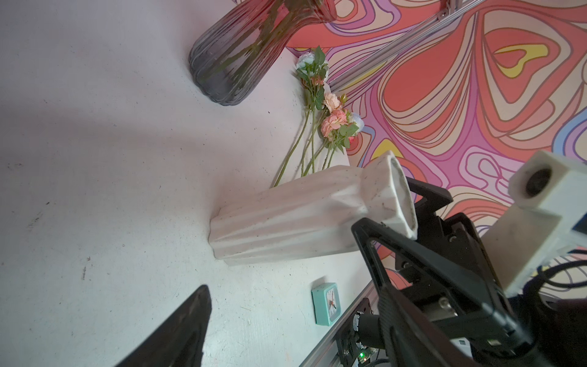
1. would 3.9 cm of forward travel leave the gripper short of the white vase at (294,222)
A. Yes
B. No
A.
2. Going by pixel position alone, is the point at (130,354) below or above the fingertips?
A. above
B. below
B.
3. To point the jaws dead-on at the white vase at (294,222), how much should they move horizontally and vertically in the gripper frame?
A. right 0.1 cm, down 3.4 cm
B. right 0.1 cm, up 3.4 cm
A.
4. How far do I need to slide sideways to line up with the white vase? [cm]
right 0.1 cm
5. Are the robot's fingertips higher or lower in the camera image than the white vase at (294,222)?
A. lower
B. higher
A.
